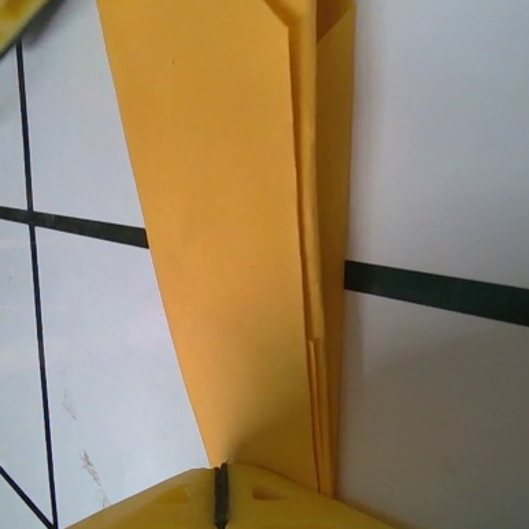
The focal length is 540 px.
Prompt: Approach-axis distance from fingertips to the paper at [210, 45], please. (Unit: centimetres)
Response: 1.5 centimetres

